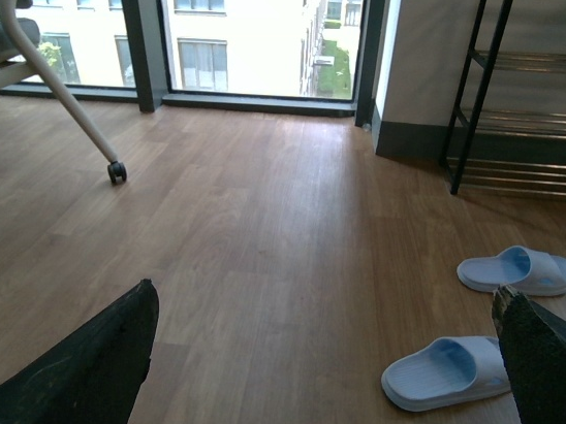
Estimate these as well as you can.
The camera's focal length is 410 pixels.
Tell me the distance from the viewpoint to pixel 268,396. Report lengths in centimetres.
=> 61.9 centimetres
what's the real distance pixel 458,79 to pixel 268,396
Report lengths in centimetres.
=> 100.8 centimetres
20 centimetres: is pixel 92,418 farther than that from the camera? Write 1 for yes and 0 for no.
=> 0
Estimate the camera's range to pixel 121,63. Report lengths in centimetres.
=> 195.9 centimetres
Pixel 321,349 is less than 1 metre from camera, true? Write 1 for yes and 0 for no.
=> 1
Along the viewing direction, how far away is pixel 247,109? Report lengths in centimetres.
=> 166.6 centimetres
